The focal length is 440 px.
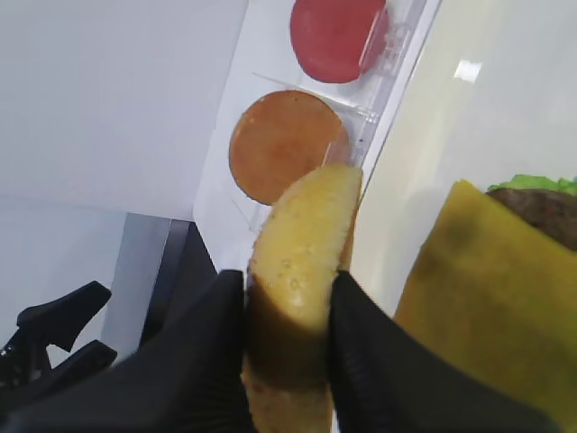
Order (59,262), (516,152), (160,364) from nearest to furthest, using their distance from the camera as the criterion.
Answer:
(160,364) < (516,152) < (59,262)

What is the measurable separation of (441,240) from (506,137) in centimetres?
7.5

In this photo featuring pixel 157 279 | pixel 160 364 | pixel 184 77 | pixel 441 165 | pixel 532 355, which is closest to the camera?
pixel 160 364

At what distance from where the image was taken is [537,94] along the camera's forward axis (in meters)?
0.219

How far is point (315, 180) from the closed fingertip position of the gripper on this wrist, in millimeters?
33

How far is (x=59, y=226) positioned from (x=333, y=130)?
107.6 centimetres

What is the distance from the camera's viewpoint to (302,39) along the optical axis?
1.060ft

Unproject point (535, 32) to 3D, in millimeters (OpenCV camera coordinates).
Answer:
(125, -87, 226)

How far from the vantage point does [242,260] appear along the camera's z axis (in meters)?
0.547

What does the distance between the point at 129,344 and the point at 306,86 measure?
751 millimetres

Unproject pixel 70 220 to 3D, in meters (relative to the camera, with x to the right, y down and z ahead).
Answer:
(-0.593, 0.048, 1.195)

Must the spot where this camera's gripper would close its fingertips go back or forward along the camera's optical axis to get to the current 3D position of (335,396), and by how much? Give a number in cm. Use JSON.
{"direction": "back", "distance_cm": 1.8}

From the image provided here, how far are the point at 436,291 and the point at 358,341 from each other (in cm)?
12.5

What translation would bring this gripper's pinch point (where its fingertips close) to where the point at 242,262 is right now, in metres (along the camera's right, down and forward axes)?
(-0.060, 0.048, 0.424)

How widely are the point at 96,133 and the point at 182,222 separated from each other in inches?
8.53

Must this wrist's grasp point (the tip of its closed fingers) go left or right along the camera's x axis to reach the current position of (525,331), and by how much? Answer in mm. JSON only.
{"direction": "right", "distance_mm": 82}

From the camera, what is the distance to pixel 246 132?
1.062ft

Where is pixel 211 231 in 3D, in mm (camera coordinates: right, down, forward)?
(-124, 44, 684)

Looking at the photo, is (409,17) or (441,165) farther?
(409,17)

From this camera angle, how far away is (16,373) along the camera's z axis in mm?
365

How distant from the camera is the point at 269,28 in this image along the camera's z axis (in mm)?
600

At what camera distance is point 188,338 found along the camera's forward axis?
0.265 ft

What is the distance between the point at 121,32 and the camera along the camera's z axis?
67.4 centimetres

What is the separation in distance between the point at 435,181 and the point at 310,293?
0.191 m

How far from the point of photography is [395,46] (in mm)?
339

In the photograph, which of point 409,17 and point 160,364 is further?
point 409,17

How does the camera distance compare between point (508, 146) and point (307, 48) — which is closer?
point (508, 146)
